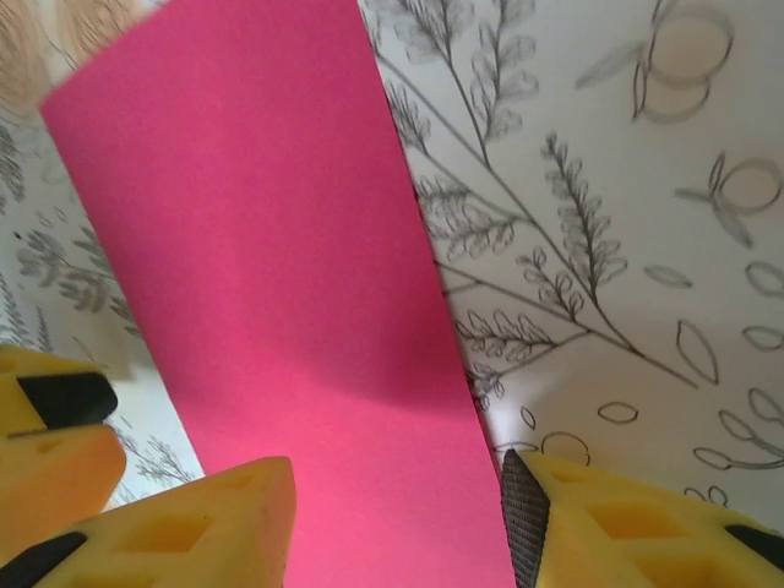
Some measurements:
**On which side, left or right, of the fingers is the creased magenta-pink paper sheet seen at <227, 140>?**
Left.

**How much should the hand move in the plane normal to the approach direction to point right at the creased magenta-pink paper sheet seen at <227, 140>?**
1.5 in left / 2.3 in up.

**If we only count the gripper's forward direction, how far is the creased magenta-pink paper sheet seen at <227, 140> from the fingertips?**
1.5 in.

